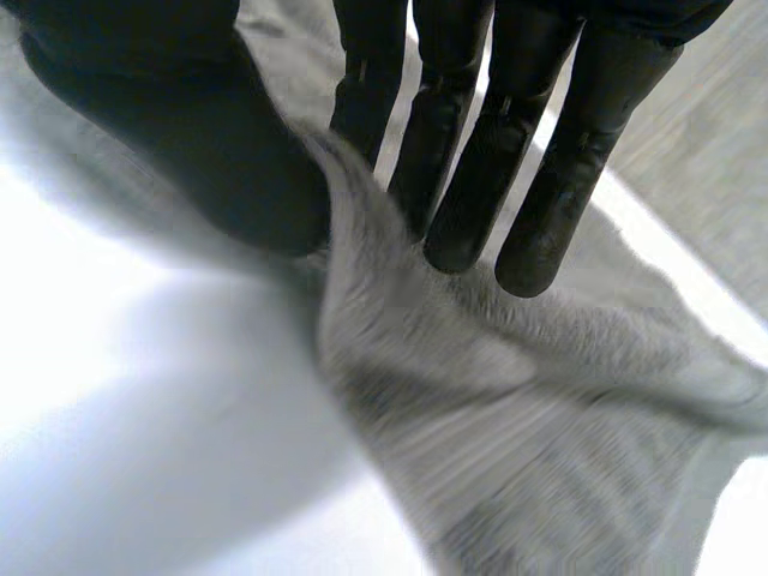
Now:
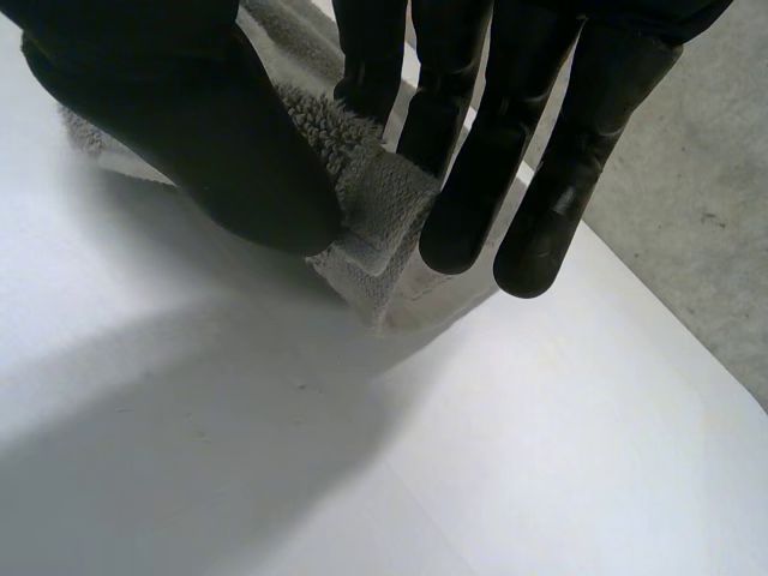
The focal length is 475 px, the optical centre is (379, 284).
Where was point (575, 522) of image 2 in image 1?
out of view
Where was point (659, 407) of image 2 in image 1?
out of view
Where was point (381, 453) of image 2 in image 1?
out of view
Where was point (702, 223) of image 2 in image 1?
out of view
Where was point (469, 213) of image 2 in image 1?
moved
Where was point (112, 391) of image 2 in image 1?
out of view
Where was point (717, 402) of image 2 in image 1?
out of view
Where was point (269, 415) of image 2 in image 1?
out of view
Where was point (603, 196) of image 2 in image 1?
out of view
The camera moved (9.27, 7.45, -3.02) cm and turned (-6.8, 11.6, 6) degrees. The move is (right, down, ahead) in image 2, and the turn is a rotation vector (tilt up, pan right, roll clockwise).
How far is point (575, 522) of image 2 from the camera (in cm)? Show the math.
Same point in image 1: out of view, so can't triangulate
Depth: about 22.8 cm
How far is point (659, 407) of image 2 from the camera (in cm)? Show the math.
Same point in image 1: out of view, so can't triangulate
Depth: about 37.7 cm
